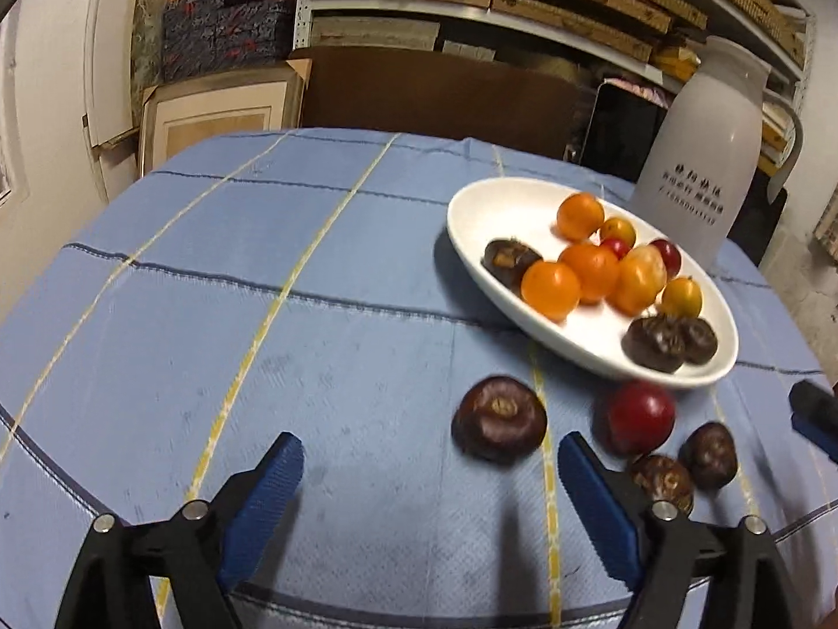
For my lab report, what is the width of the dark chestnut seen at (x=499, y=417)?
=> 4.1 centimeters
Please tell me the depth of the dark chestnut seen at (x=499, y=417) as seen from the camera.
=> 15.0 centimeters
